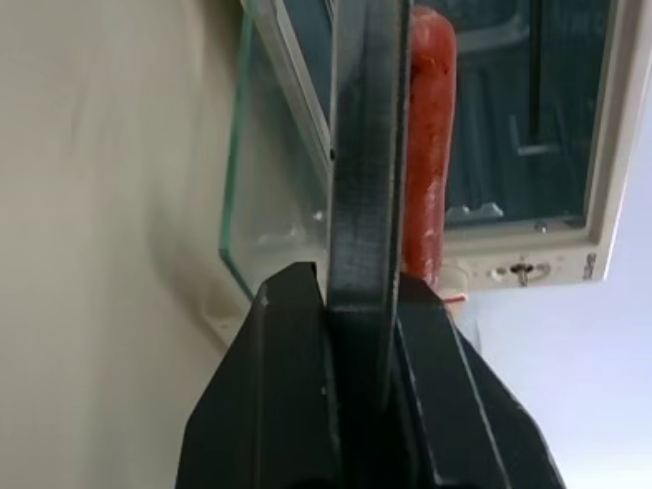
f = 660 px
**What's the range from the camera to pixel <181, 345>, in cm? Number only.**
22.6

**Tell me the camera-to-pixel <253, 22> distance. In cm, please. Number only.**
28.3

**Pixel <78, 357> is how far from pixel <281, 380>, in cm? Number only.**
12.7

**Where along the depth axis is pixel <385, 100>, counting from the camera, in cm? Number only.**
6.3

